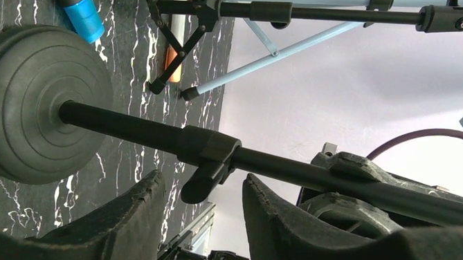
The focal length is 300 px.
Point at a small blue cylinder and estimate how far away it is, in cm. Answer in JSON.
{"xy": [83, 14], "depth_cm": 22.3}
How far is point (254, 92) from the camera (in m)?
0.774
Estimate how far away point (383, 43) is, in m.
0.676
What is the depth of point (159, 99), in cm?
40.9
